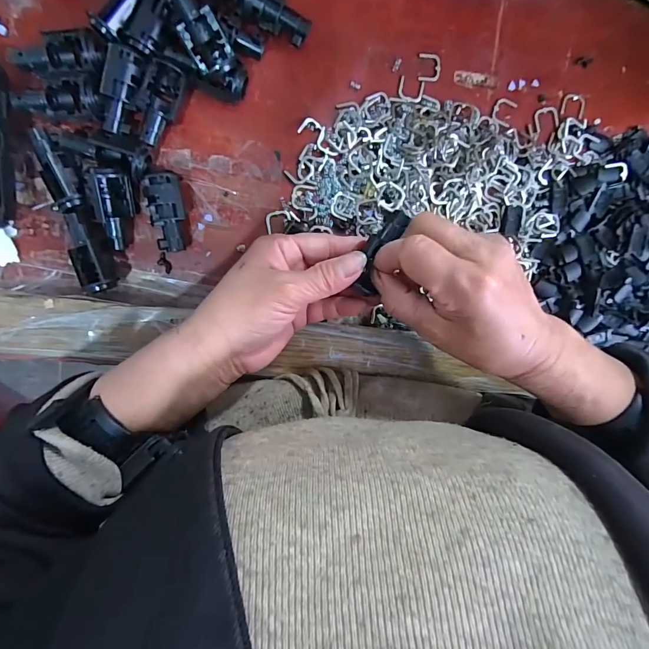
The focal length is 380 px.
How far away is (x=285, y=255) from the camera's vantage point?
0.219 meters

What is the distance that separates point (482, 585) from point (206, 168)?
0.276 metres

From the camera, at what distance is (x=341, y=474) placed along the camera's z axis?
14.3cm

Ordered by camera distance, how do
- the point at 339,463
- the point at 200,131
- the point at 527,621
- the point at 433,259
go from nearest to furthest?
the point at 527,621 < the point at 339,463 < the point at 433,259 < the point at 200,131

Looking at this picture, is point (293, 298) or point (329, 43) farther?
point (329, 43)

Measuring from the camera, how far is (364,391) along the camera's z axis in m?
0.257

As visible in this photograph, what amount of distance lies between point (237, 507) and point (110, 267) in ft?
0.648

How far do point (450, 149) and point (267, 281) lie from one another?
0.591 ft

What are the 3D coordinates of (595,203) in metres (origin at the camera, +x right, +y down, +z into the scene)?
(0.211, -0.096, 0.295)

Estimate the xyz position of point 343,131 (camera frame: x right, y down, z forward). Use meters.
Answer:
(0.014, -0.144, 0.272)

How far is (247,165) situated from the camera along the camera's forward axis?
0.267 meters

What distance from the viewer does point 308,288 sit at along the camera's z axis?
0.207m

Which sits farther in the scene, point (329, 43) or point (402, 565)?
point (329, 43)

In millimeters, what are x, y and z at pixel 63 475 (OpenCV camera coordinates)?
(-133, 76, 190)

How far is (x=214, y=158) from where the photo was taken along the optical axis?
26.5 cm

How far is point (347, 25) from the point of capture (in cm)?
26.3

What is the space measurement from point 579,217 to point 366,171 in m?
0.173

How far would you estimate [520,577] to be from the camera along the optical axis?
0.120m

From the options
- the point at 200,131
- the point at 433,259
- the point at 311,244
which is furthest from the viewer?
the point at 200,131

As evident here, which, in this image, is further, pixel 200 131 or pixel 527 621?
pixel 200 131

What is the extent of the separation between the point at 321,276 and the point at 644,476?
0.203 m

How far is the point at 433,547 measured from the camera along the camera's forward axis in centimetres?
12.4

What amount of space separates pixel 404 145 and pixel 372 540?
253 millimetres
